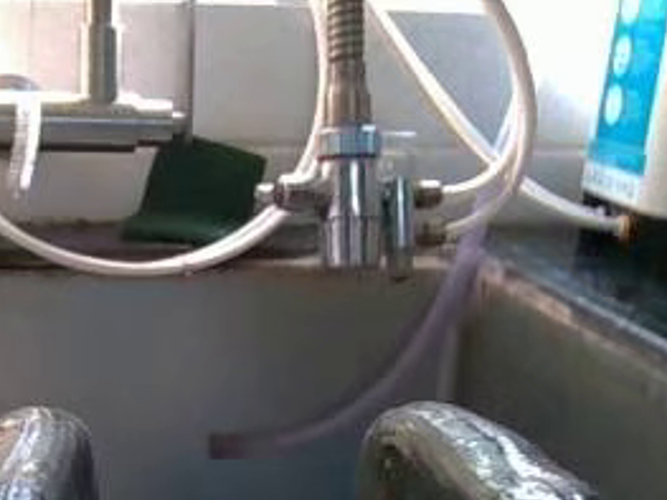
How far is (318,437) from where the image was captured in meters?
0.58

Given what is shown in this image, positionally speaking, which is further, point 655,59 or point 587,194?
point 587,194

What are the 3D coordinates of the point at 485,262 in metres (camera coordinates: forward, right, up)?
(0.567, 0.079, -0.008)

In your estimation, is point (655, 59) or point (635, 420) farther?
point (655, 59)

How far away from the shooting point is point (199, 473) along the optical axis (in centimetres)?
57.2

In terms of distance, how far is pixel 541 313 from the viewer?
1.642 feet

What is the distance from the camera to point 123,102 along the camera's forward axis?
1.762ft

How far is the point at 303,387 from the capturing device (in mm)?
577

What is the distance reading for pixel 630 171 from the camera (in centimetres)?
55.6

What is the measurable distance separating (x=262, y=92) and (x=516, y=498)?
0.54 m

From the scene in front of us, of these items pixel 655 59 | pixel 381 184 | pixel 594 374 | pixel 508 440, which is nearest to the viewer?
pixel 508 440

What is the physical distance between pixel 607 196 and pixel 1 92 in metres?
0.33

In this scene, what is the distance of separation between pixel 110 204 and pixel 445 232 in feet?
0.75

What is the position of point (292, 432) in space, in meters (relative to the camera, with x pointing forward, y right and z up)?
(0.579, -0.024, -0.105)

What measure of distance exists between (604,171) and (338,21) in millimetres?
236

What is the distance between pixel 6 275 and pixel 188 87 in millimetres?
147

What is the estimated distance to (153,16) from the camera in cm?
55.8

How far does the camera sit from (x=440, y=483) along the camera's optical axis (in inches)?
3.31

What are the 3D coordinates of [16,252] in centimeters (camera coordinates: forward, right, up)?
(52.0, -16.8, 0.0)

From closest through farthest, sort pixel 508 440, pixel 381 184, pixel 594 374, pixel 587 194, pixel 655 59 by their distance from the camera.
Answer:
pixel 508 440 → pixel 381 184 → pixel 594 374 → pixel 655 59 → pixel 587 194

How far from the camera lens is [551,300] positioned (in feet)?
1.64

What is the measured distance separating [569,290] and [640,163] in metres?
0.09
